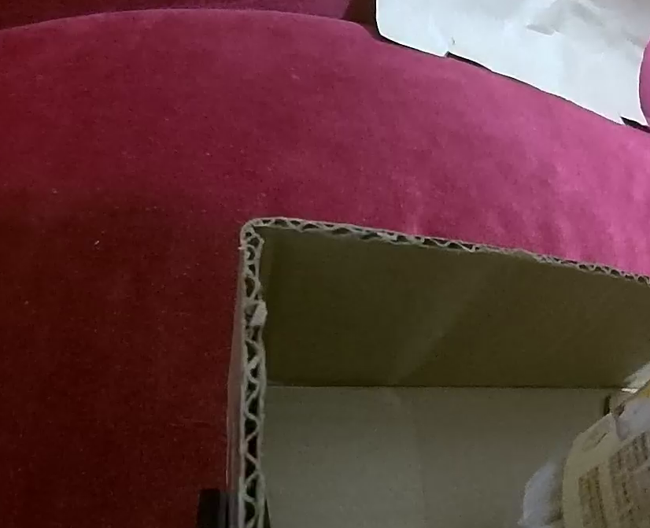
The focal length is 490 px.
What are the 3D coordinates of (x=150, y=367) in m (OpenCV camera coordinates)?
(-0.052, 0.030, 0.136)

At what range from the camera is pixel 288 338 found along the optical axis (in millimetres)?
124

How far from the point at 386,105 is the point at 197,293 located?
167 millimetres

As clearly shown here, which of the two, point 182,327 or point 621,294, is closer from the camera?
point 621,294

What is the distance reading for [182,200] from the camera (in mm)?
183

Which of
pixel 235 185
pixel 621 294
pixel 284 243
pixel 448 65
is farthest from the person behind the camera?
pixel 448 65

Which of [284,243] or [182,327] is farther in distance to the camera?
[182,327]

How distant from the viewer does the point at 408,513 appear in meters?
0.126

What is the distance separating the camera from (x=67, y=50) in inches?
9.94

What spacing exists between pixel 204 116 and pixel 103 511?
0.180 meters

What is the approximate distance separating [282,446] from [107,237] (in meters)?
0.098

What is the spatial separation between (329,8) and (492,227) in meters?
0.238

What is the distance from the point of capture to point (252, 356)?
3.05 inches

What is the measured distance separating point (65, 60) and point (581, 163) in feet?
1.075

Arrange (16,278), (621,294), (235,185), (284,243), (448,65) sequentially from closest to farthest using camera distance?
1. (284,243)
2. (621,294)
3. (16,278)
4. (235,185)
5. (448,65)

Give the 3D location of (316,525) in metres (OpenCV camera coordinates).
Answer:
(0.000, 0.070, 0.119)

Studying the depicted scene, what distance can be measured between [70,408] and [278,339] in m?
0.064

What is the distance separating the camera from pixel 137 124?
210mm

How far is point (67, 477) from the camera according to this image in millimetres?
108

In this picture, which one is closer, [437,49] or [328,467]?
[328,467]

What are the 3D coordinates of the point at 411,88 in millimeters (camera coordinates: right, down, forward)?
(57, -110, 287)

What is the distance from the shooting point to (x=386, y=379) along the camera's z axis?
145mm

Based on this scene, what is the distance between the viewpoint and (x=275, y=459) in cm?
12.8
